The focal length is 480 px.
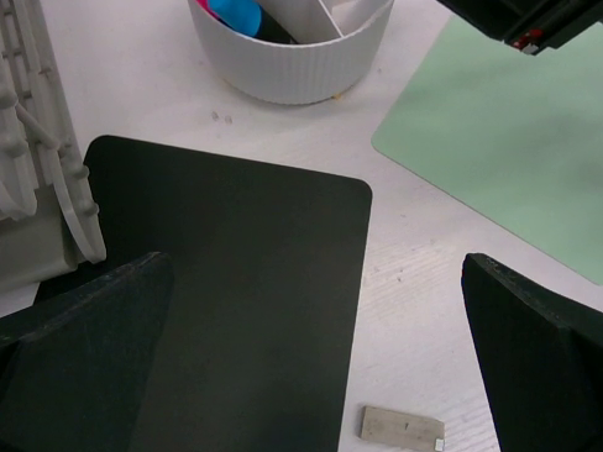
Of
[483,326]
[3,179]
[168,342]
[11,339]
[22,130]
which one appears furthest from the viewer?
[168,342]

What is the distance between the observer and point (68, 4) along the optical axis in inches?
16.08

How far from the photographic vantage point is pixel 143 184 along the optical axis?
363 millimetres

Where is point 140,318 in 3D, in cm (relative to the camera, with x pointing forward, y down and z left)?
(13.1, 2.4, 4.2)

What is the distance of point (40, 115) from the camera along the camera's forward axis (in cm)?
32.1

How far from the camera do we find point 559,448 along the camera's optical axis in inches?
3.33

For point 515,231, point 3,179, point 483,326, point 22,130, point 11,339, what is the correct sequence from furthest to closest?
point 515,231 > point 22,130 > point 3,179 > point 483,326 > point 11,339

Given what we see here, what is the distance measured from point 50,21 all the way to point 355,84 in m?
0.256

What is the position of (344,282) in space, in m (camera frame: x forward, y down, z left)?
(0.346, 0.040, -0.031)

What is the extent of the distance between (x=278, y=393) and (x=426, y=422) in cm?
9.9

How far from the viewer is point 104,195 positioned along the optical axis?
35.9cm

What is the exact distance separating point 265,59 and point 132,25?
0.164 meters

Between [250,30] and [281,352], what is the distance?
0.213 metres

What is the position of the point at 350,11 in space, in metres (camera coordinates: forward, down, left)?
(0.344, -0.156, -0.036)

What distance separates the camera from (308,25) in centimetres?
32.6

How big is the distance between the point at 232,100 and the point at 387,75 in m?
0.129

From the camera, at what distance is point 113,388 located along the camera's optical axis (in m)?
0.116

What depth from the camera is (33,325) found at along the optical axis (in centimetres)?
9.3

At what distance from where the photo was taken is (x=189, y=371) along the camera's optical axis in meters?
0.326

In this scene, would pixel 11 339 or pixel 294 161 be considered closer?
pixel 11 339

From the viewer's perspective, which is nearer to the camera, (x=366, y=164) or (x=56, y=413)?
(x=56, y=413)

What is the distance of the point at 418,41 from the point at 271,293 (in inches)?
9.82

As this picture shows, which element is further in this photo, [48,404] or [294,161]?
[294,161]
